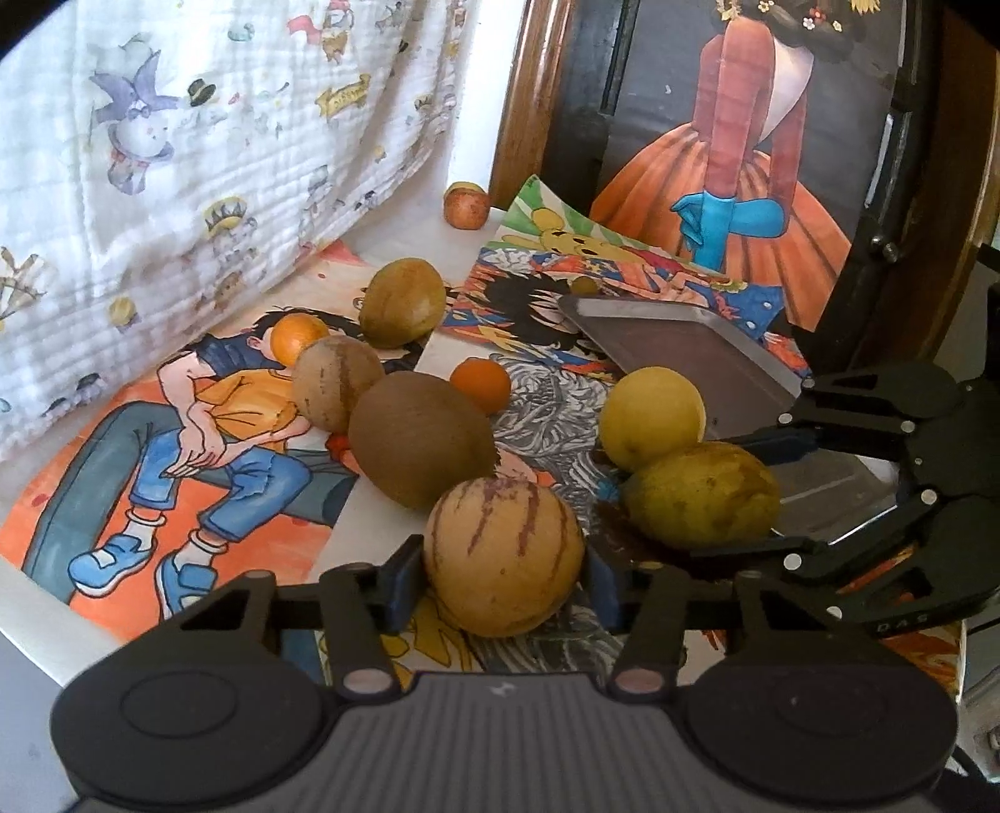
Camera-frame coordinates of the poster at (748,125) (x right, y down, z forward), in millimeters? (491, -617, 681)
